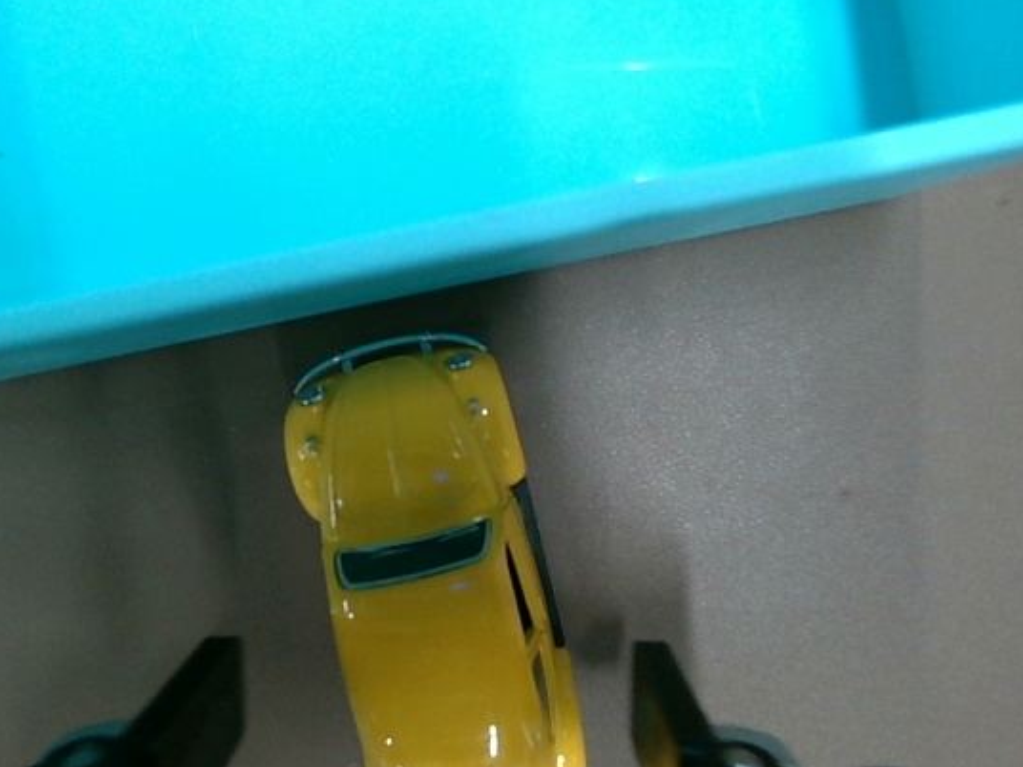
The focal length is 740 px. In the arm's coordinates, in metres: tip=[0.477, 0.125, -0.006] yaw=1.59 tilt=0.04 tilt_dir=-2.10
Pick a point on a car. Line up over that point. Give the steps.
Car: pixel (432, 584)
Spot straight below the gripper: (438, 663)
Offset right in the picture ≈ 0.003 m
Offset up in the picture ≈ 0.028 m
Picture right, in the arm's axes = (cos(yaw), sin(yaw)) = (cos(1.59), sin(1.59)) = (-0.019, 1.000)
Picture up, in the arm's axes = (-sin(yaw), cos(yaw)) = (-1.000, -0.019)
Move = offset right × picture right + offset up × picture up = 0.003 × (-0.019, 1.000) + 0.028 × (-1.000, -0.019) = (-0.028, 0.002) m
Goal = tip + move = (0.477, 0.125) + (-0.028, 0.002) = (0.449, 0.127) m
Length of the move = √((-0.028)² + 0.002²) = 0.028 m
Lined up already (within 0.02 m)? 0.028 ≥ 0.02, so no
